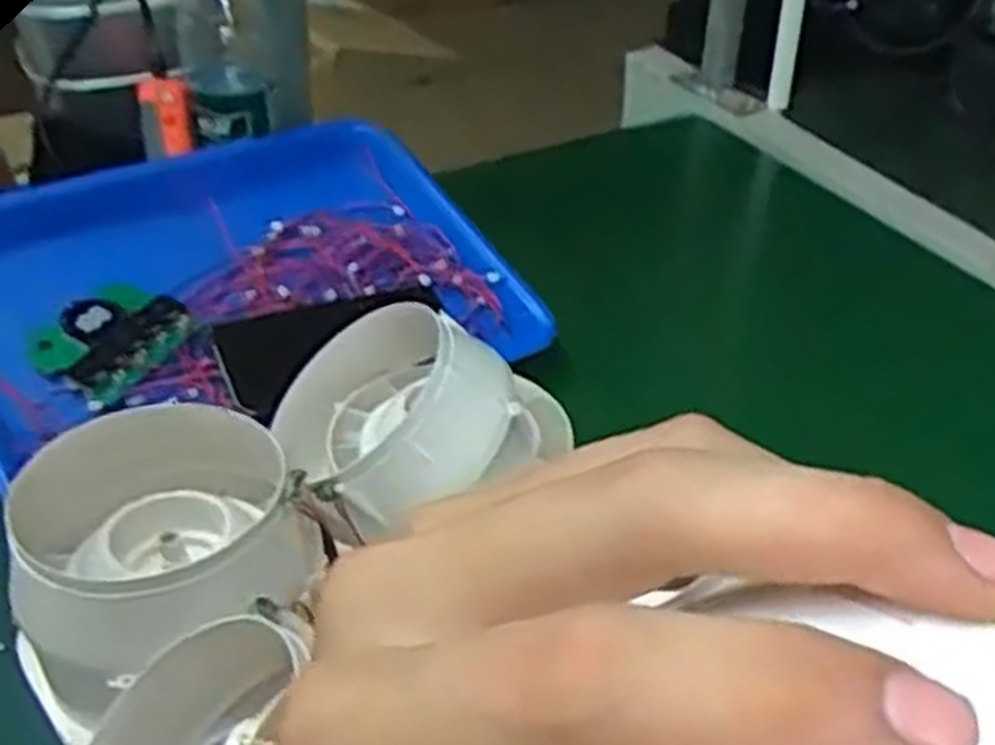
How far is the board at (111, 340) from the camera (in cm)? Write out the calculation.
Edges: (61, 389), (165, 294)
Physical size ≈ 8.6 cm
Size in pixels = sqrt((165 - 61)^2 + (389 - 294)^2) = 141 px
Focal length ≈ 1100 px
Distance from the camera = focal length * physical size / size in pixels = 1100 * 8.6 / 141 = 67.1 cm
